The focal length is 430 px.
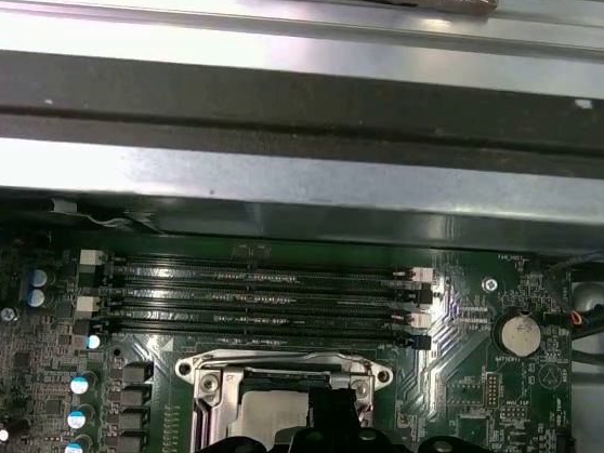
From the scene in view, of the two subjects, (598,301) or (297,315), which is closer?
(297,315)

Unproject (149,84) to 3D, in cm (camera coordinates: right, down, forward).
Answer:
(-2.1, -1.9, 5.9)

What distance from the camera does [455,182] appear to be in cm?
6.1

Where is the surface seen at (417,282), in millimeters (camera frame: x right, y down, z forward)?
(55, 27, 206)

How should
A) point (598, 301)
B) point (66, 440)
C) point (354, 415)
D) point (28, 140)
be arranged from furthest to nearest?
1. point (598, 301)
2. point (66, 440)
3. point (354, 415)
4. point (28, 140)

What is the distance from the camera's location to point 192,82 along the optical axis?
0.060 metres

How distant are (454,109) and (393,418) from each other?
0.178m

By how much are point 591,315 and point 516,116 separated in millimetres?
211

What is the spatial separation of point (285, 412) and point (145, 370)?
2.60 inches

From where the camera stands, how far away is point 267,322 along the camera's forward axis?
0.202m

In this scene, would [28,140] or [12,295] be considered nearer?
[28,140]

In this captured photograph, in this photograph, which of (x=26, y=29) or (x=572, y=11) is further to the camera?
(x=572, y=11)

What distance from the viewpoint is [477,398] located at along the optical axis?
0.205 metres

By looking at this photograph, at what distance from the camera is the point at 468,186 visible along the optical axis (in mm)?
61

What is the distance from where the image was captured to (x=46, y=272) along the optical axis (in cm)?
19.2

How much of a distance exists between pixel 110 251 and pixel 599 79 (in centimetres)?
29.4

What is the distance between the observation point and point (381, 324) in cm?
20.4

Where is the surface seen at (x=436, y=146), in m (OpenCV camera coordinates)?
(0.019, -0.011, 0.062)

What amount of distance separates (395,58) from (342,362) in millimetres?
174

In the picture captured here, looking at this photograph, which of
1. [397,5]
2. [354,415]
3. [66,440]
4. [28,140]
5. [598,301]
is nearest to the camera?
[28,140]

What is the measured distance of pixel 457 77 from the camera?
25.5cm

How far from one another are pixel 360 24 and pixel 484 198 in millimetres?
222

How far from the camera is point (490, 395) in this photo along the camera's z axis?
20.6 centimetres
